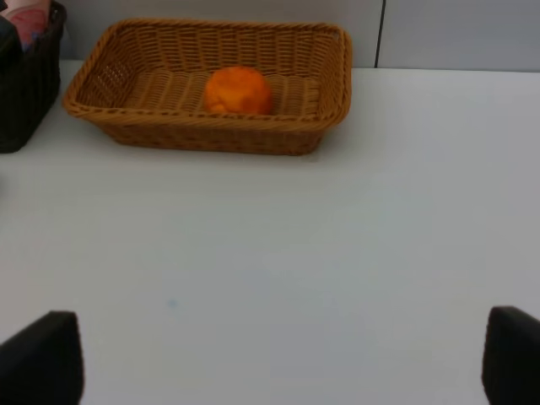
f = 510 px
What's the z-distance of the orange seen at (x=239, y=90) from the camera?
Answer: Approx. 532 mm
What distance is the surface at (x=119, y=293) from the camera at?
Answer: Approx. 443 mm
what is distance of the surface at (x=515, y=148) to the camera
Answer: Approx. 564 mm
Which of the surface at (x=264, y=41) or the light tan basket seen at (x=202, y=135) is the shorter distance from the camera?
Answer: The light tan basket seen at (x=202, y=135)
